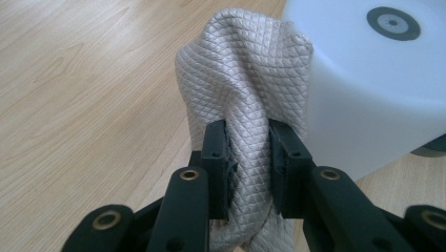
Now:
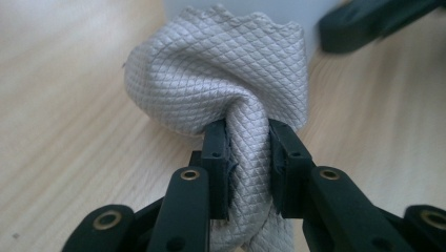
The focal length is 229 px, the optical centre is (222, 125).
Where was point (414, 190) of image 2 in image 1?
out of view
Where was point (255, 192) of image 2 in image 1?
moved
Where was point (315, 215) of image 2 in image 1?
on the gripper
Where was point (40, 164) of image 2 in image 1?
hidden
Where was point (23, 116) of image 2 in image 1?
[102, 166]
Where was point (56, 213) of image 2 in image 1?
out of view
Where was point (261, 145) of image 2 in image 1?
moved
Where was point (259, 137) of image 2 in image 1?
moved
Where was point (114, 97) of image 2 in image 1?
[179, 146]
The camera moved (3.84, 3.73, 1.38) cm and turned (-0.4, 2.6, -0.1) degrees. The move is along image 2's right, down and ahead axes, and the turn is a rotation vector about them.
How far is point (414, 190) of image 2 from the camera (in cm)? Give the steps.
Match in image 1: out of view, so can't triangulate
Depth by eye: about 15.2 cm
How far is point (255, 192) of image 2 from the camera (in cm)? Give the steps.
Match in image 1: it moved, so can't triangulate
Depth by eye: about 7.5 cm
